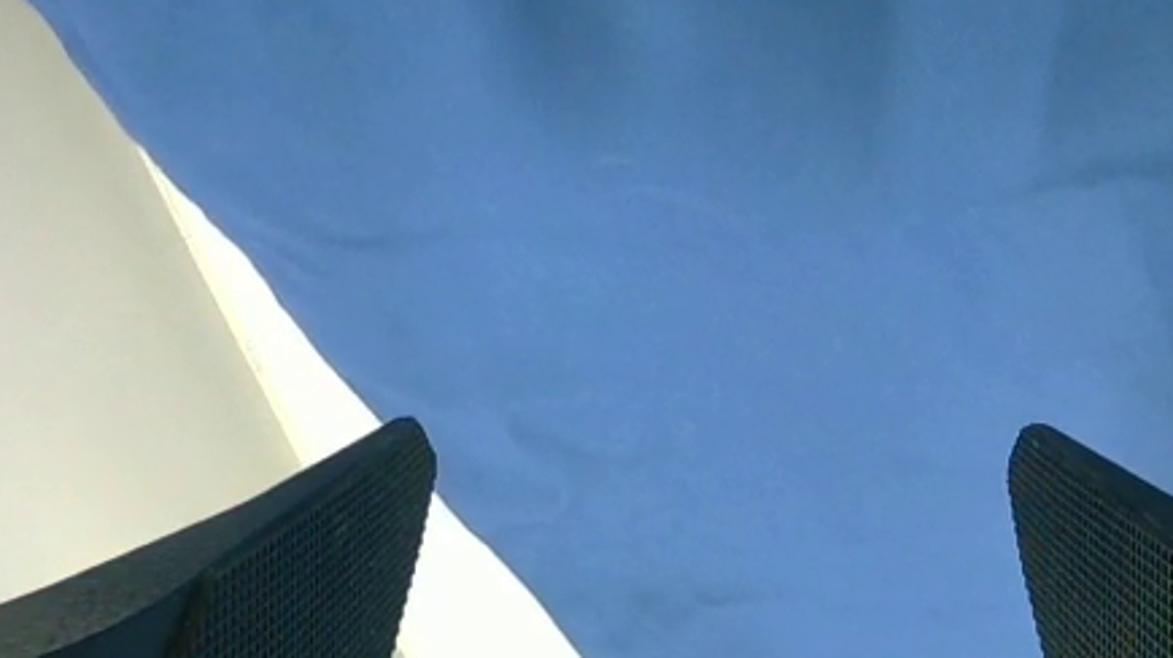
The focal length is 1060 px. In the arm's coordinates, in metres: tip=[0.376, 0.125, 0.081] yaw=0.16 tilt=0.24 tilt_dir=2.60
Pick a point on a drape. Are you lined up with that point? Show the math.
Drape: at (869, 182)
Where the gripper would land: (782, 194)
Gap right in the picture ≈ 0.016 m
Gap up in the picture ≈ 0.005 m
Picture right, in the arm's axes = (cos(yaw), sin(yaw)) = (cos(0.16), sin(0.16)) = (0.987, 0.159)
Picture up, in the arm's axes = (-sin(yaw), cos(yaw)) = (-0.159, 0.987)
Move = gap right × picture right + gap up × picture up = 0.016 × (0.987, 0.159) + 0.005 × (-0.159, 0.987) = (0.015, 0.007) m
New position = tip + move = (0.376, 0.125) + (0.015, 0.007) = (0.391, 0.132) m
Length of the move = √(0.015² + 0.007²) = 0.017 m
Lined up (within 0.02 m)? 0.017 < 0.02, so yes
